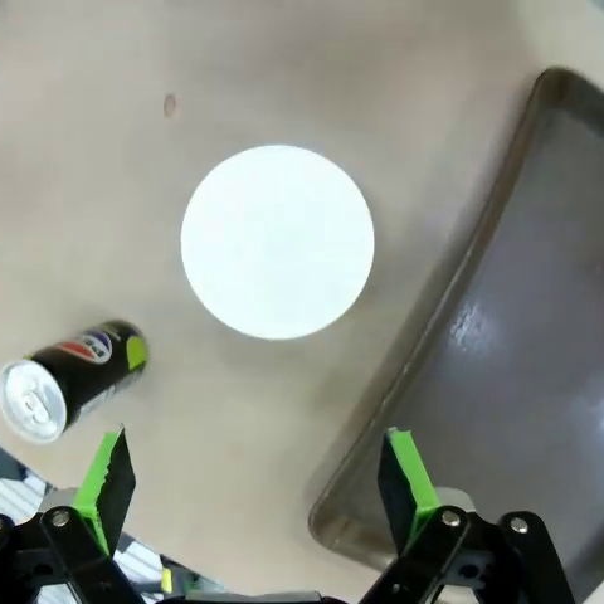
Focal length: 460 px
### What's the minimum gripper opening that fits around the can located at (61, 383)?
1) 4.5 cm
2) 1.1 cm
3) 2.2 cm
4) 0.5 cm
1

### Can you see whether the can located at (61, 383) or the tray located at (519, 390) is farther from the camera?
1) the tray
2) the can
1

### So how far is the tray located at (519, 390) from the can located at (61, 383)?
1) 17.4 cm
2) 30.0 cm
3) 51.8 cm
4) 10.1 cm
2

